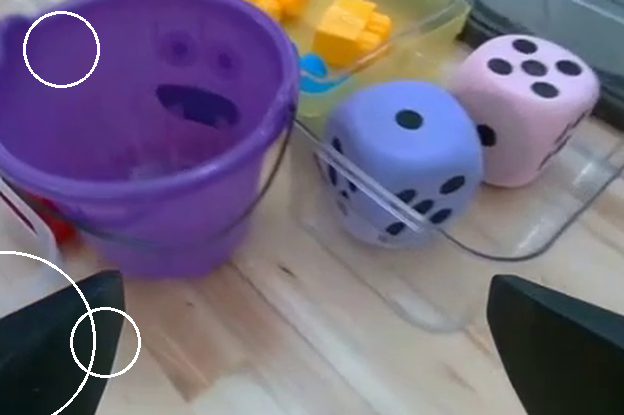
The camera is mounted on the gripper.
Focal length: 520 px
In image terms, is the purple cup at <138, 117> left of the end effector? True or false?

true

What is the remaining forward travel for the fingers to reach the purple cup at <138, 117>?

27.0 cm

